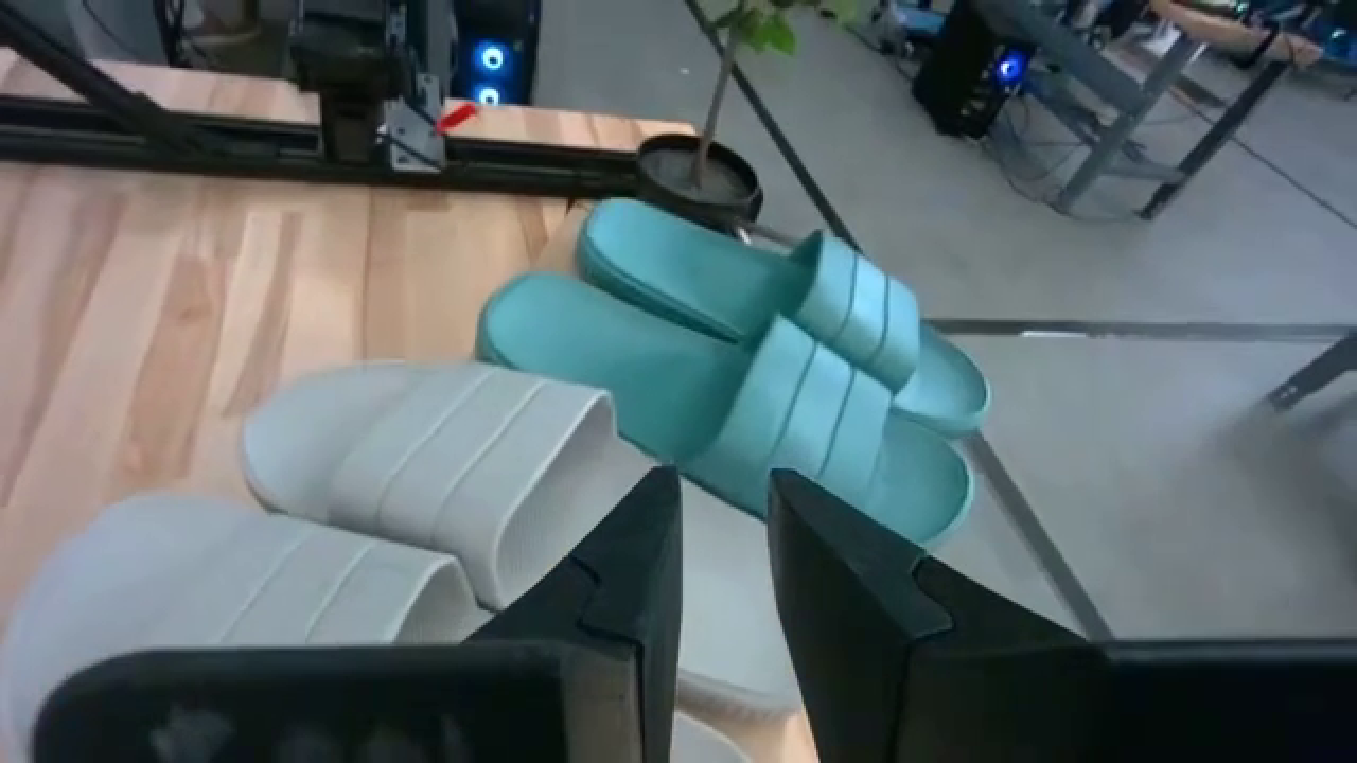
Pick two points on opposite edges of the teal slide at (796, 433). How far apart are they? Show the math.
True size ~ 25.2 cm
Edge pixels: (526, 275), (954, 525)
Size in the image = sqrt((954 - 526)**2 + (525 - 275)**2) = 496 px
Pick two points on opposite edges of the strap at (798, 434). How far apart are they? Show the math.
True size ~ 7.5 cm
Edge pixels: (736, 397), (872, 478)
Size in the image = sqrt((872 - 736)**2 + (478 - 397)**2) = 158 px
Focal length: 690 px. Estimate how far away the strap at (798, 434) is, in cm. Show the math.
Depth = focal length * true size / size in the image = 690 * 7.5 / 158 = 32.8 cm
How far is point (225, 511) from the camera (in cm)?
24.3
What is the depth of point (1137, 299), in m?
2.679
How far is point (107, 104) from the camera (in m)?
0.561
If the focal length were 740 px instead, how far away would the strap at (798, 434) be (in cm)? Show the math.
Depth = focal length * true size / size in the image = 740 * 7.5 / 158 = 35.1 cm
